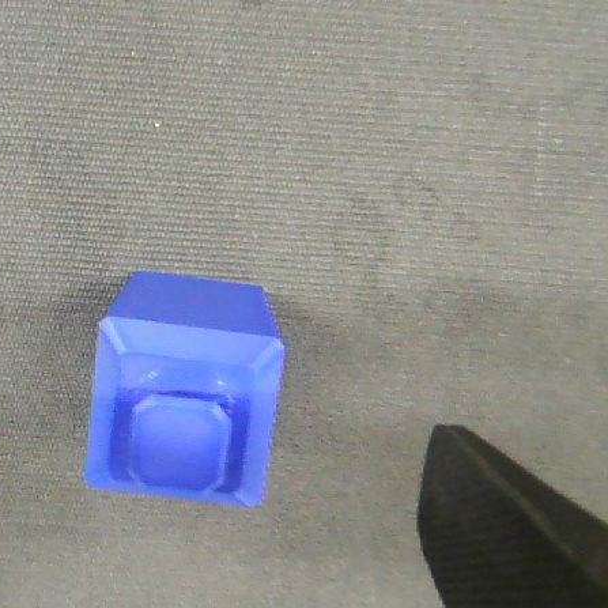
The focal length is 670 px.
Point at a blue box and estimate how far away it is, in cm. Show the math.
Location: (188, 347)
Edges: (96, 376), (277, 398)
Size in the image = √((277 - 96)² + (398 - 376)²) = 182 px
Real size ≈ 4.4 cm
Distance from the camera = focal length × real size / size in the image = 670 × 4.4 / 182 = 16.2 cm
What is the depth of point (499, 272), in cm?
23.1
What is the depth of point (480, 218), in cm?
22.7
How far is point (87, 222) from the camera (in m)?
0.229
